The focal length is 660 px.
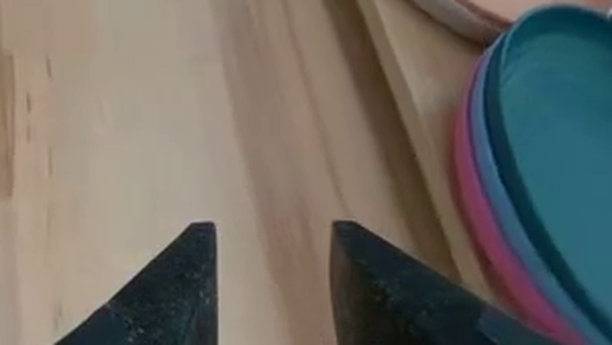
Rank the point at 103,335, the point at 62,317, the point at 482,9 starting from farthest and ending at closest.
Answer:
the point at 482,9 → the point at 62,317 → the point at 103,335

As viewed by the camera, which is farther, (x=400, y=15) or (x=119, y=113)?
(x=400, y=15)

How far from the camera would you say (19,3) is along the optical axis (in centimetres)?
29.7

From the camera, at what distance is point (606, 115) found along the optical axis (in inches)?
14.21

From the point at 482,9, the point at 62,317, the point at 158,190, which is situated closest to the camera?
the point at 62,317

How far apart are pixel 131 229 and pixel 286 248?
2.97 inches

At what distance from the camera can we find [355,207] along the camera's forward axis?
0.348 m

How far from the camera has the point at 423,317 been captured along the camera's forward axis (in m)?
0.075

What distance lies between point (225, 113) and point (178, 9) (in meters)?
0.066

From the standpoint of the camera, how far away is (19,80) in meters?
0.279

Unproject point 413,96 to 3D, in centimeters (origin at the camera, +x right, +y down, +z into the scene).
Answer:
(5.2, -3.8, 33.7)

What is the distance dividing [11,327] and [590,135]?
0.285m

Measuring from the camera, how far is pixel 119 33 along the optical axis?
32.0 centimetres

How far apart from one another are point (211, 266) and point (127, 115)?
0.741 feet

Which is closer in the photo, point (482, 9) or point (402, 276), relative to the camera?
point (402, 276)

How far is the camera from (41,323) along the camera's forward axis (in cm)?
24.0

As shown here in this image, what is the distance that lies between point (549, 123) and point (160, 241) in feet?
0.643

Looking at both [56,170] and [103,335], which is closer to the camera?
[103,335]

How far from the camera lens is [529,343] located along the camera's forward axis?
0.070 m

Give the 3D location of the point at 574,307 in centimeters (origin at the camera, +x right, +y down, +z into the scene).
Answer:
(9.9, 5.0, 26.5)

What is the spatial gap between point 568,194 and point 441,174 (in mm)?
57

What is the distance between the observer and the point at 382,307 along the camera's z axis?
0.271 feet

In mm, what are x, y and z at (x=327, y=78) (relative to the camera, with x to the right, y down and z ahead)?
(11, -54, 382)
